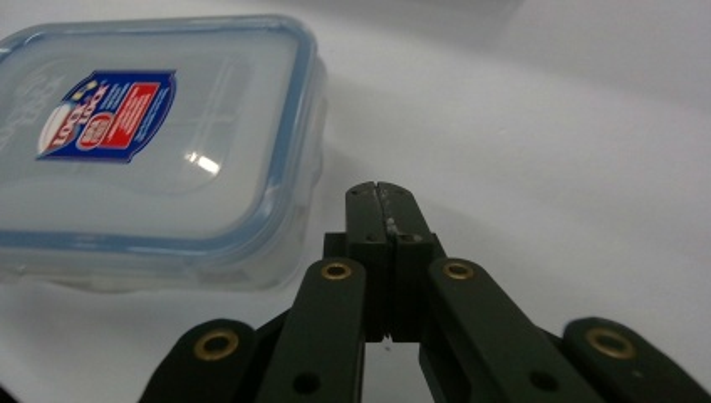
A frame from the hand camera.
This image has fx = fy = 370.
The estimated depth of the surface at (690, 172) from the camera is 13.0 cm.
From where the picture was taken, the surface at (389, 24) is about 19.6 cm away.
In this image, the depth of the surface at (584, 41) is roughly 17.0 cm.
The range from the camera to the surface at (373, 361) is 10.9 cm.
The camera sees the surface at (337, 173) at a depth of 15.1 cm.
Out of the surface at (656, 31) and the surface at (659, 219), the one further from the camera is the surface at (656, 31).
